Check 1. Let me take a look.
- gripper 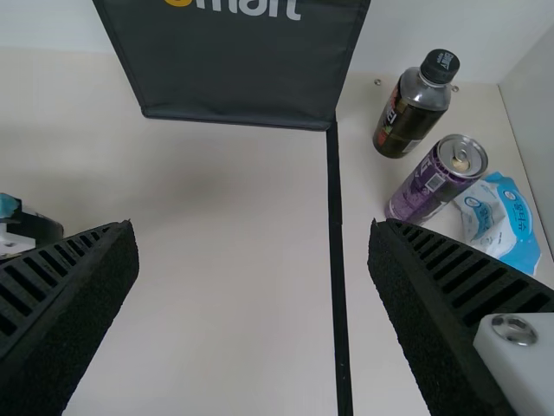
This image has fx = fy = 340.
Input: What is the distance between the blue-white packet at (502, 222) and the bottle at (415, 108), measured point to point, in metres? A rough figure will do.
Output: 0.18
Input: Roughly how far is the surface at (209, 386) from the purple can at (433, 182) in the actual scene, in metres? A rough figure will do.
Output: 0.34
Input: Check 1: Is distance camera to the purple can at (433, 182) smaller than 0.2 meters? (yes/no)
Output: no
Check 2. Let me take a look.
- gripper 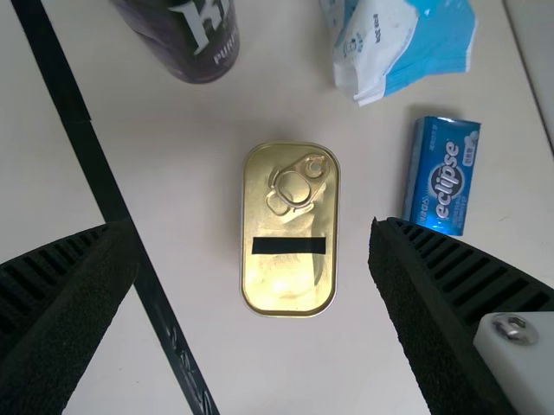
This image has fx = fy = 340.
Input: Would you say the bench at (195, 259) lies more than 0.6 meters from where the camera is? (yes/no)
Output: no
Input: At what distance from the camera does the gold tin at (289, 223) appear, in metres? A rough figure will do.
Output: 0.18
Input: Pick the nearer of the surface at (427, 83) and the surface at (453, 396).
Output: surface at (453, 396)
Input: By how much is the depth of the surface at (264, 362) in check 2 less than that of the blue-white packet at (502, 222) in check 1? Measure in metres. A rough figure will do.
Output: 0.17
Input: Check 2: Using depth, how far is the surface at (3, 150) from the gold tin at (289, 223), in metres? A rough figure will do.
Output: 0.21
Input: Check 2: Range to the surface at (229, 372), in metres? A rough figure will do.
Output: 0.25
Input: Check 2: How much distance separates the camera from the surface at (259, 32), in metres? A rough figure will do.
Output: 0.24
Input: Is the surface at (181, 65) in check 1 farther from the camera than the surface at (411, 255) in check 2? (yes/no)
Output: yes
